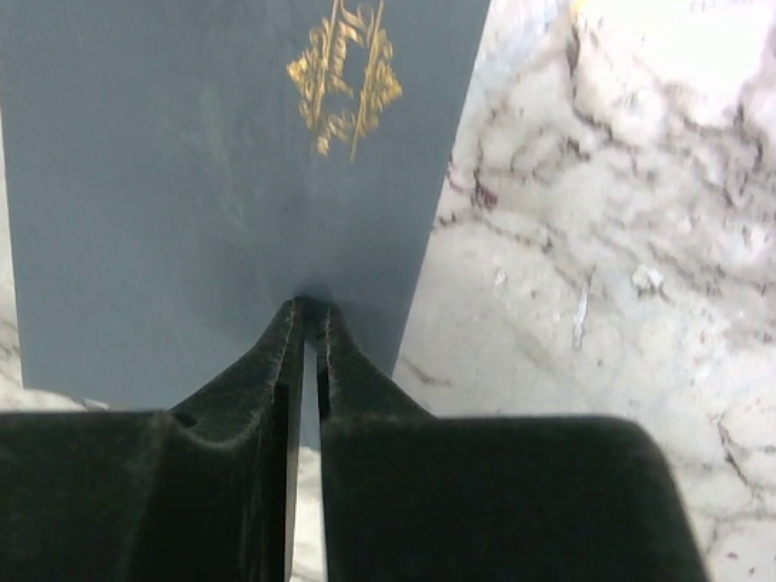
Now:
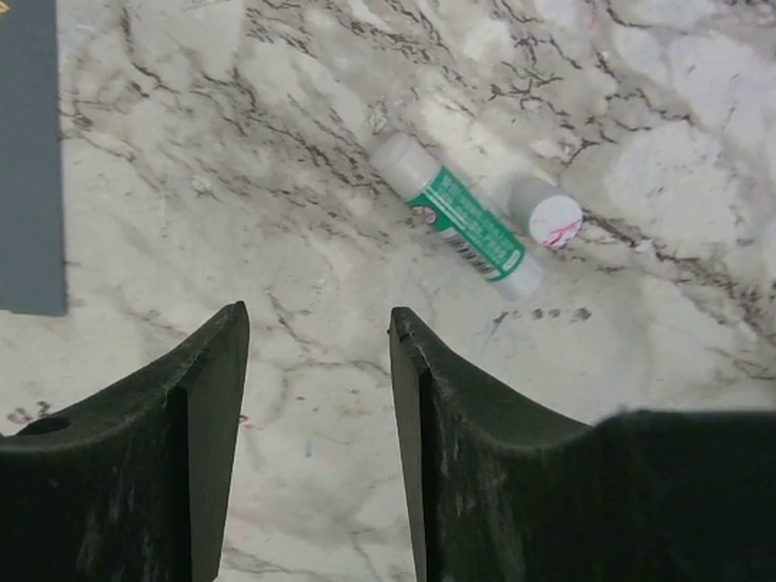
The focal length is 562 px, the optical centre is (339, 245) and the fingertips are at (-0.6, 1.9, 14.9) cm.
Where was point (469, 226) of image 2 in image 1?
out of view
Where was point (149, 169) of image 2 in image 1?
[571, 259]
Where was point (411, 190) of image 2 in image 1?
out of view
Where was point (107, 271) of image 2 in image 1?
[485, 391]
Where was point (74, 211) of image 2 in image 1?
[452, 318]
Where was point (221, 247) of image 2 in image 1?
[660, 362]
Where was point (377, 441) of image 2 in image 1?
out of view
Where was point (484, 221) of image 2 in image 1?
out of view
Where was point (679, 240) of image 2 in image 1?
out of view
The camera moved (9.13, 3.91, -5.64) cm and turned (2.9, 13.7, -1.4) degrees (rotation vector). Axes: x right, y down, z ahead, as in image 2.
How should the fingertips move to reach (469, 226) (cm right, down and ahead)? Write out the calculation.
Match in image 1: out of view, so can't triangulate
Depth by eye ≈ 19.9 cm
Right of the camera = (x − centre x) × depth / focal length = (469 − 339) × 19.9 / 562 = 4.6 cm
Down from the camera = (y − centre y) × depth / focal length = (226 − 245) × 19.9 / 562 = -0.7 cm
Offset = (right, down, depth) − fingertips = (4.6, -0.7, 19.9) − (-0.6, 1.9, 14.9) = (5.2, -2.6, 5.0) cm
Between the fingers? no
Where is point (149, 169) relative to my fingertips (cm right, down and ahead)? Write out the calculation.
Match in image 1: (571, 259)
Lens distortion: small
Corrected for the turn = (571, 259) rotated by (-2.9, -13.7, 1.4) degrees = (425, 290)
Shift in x = 425 − 149 = 276 px
Pixels from centre = 425 − 339 = 86 px
Depth = (focal length × move right − pixels from centre × move ahead) / shift = (562 × 9.13 − 86 × (-5.64)) / 276 = (5131.06 − (-485.04)) / 276 = 5616.1 / 276 = 20.3 cm
Right of the camera = (x − centre x) × depth / focal length = (149 − 339) × 20.3 / 562 = -6.9 cm
Down from the camera = (y − centre y) × depth / focal length = (169 − 245) × 20.3 / 562 = -2.7 cm
Offset = (right, down, depth) − fingertips = (-6.9, -2.7, 20.3) − (-0.6, 1.9, 14.9) = (-6.3, -4.6, 5.4) cm
Between the fingers? no
